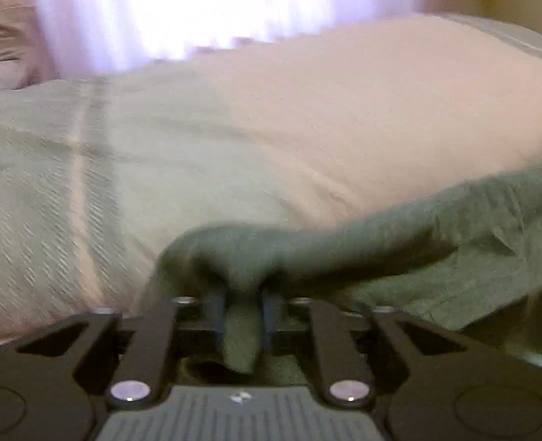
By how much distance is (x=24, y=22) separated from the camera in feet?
3.06

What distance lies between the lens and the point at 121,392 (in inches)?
2.35

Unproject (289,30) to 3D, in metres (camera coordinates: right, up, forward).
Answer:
(0.084, 0.773, 1.385)

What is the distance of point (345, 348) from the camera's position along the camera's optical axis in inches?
3.13

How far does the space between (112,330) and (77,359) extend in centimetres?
1.7

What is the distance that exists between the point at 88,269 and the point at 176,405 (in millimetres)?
382

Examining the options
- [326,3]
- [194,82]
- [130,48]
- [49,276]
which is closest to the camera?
[49,276]

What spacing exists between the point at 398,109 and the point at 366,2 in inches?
46.37

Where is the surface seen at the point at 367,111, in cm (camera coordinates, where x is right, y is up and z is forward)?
(15.4, 16.9, 55.6)

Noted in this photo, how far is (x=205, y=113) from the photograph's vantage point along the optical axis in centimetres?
59.4

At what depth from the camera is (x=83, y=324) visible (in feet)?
0.27

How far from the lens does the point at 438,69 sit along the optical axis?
67.6 cm

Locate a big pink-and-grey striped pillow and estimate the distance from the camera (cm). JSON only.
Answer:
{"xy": [148, 173], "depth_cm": 46.8}

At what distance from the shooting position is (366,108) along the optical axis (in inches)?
22.19

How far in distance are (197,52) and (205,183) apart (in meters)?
1.05

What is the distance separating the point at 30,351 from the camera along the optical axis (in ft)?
0.23

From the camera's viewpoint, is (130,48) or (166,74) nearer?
(166,74)

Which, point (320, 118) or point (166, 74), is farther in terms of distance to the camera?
point (166, 74)
